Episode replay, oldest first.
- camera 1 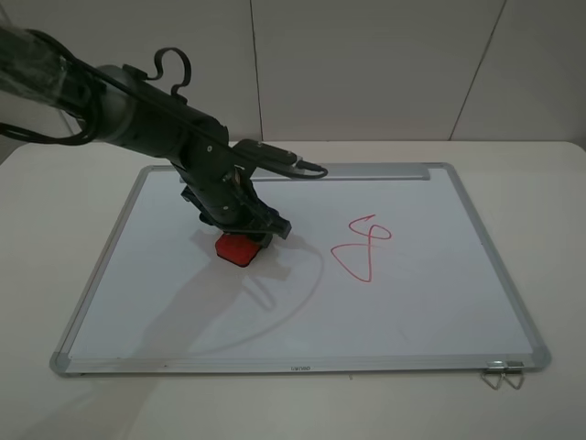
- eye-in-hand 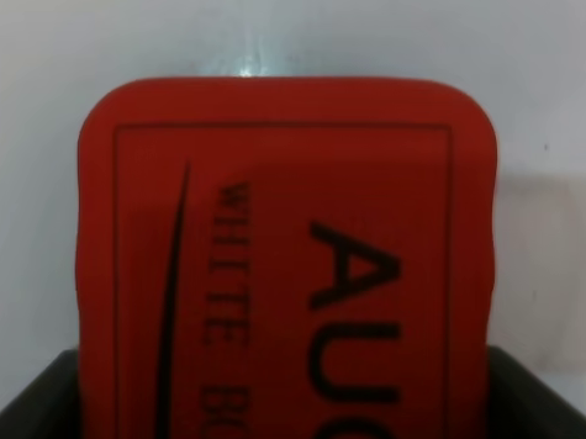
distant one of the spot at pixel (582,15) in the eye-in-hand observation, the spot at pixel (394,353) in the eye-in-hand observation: The spot at pixel (582,15) in the eye-in-hand observation.
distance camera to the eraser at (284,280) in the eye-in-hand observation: 9.1 cm.
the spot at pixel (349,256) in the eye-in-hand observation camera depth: 9.1 cm.
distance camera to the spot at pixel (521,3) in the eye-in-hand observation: 12.1 cm.
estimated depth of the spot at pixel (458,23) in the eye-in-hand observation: 12.0 cm.
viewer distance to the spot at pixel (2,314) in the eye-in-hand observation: 12.1 cm.
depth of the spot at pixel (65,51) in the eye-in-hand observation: 11.7 cm.
